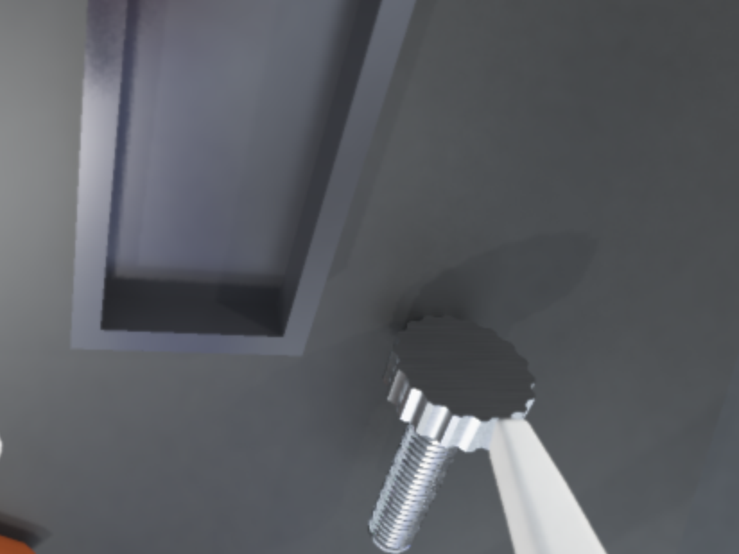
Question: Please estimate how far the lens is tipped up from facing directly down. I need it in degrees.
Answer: around 43°

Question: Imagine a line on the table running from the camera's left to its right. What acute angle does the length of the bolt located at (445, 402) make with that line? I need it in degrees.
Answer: around 76°

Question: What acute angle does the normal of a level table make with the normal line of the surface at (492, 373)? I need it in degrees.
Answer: around 90°

